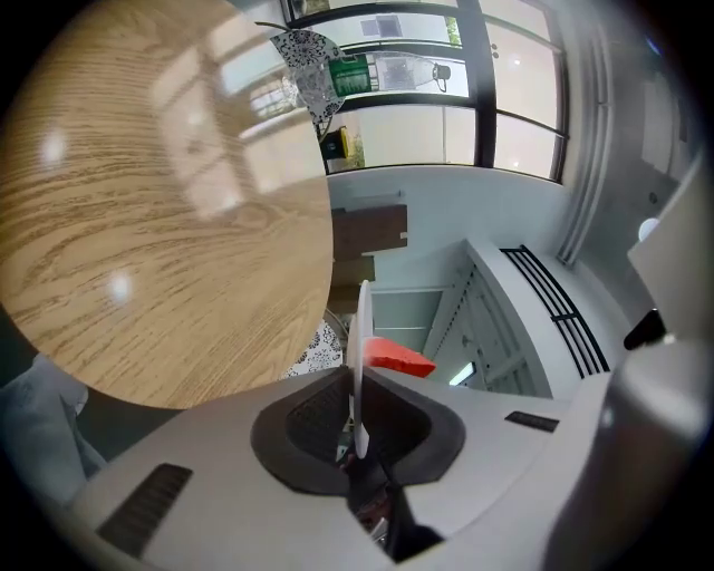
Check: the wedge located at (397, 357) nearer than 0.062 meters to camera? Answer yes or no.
No
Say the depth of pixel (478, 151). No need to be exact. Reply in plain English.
In this image, the depth of pixel (478, 151) is roughly 1.8 meters.
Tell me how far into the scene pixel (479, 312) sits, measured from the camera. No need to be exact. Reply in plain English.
The distance between the lens and pixel (479, 312) is 2.4 meters.
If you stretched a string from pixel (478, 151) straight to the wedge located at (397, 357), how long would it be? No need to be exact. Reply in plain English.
A straight line from pixel (478, 151) to the wedge located at (397, 357) would be 3.2 meters long.
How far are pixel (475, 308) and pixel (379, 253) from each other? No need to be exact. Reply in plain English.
Measured point to point, pixel (475, 308) and pixel (379, 253) are 1.9 meters apart.
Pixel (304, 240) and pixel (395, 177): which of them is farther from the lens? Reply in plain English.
Measured from the camera, the farther of pixel (304, 240) and pixel (395, 177) is pixel (395, 177).
